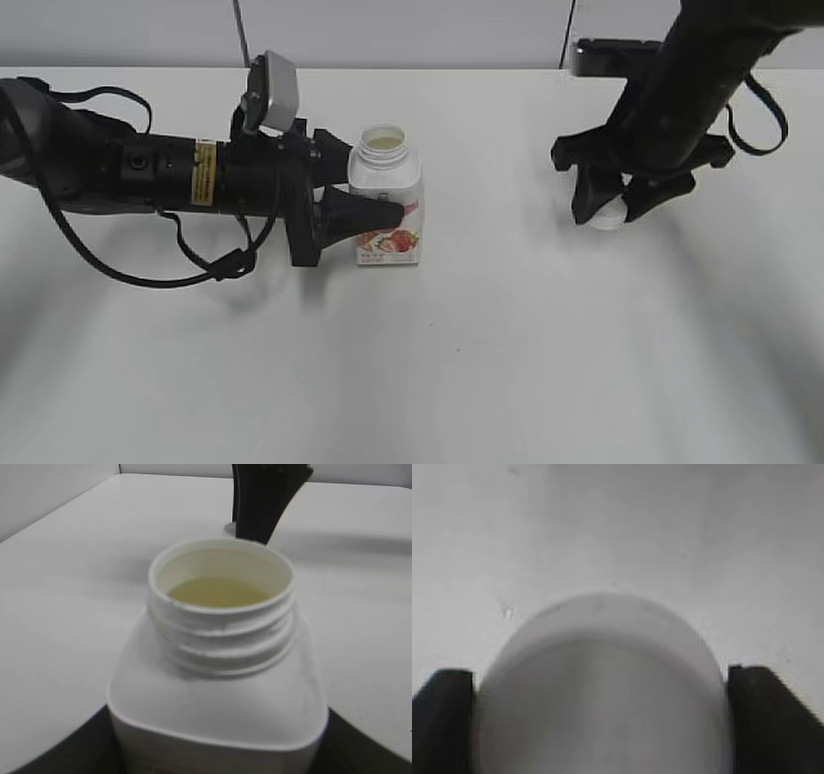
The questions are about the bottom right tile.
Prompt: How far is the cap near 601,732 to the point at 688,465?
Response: Close to 6.9 centimeters.

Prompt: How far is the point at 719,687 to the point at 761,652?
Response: Close to 5.3 centimeters.

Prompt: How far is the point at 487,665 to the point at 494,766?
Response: Close to 6.6 centimeters.

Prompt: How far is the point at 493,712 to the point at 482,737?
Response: Close to 0.5 centimeters.

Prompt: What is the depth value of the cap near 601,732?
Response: 10.1 centimeters or so.

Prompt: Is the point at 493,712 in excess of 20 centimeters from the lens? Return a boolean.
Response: false

